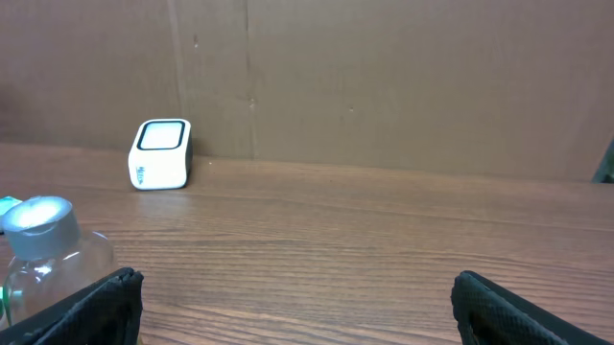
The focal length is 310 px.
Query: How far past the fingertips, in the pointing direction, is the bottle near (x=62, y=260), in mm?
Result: 68 mm along the approach axis.
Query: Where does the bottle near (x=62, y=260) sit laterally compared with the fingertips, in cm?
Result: Best guess: 14.0 cm to the left.
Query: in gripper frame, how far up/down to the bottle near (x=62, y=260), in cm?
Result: Shift 5.0 cm down.
